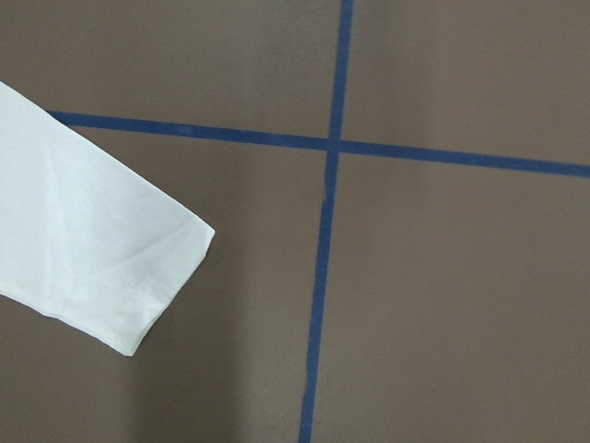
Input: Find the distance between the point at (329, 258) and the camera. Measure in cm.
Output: 34.1
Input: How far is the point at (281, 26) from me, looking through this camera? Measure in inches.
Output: 13.4
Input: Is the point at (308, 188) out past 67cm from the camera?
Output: no
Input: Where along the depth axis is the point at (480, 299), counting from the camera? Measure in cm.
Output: 34.2
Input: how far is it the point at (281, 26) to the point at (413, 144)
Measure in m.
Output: 0.142
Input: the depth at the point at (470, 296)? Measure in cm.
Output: 34.2
